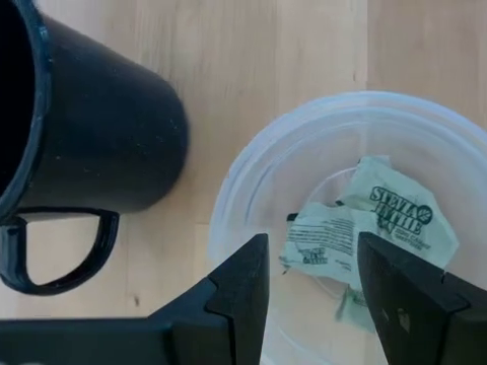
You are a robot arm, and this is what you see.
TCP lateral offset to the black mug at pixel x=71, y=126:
Left by 8.4 cm
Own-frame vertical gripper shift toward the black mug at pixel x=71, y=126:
Up
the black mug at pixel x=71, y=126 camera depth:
11.5 cm
